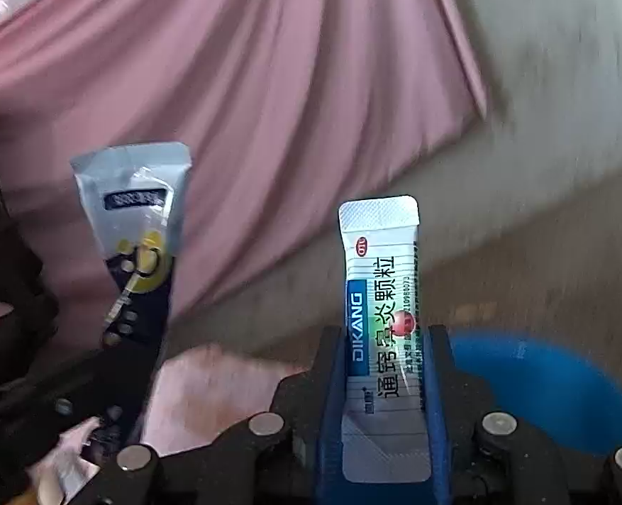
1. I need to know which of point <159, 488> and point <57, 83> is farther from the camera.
Point <57, 83>
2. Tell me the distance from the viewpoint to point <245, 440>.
Approximately 7.6 centimeters
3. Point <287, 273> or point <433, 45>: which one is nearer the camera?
Point <433, 45>
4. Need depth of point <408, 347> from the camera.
Approximately 10.8 centimeters
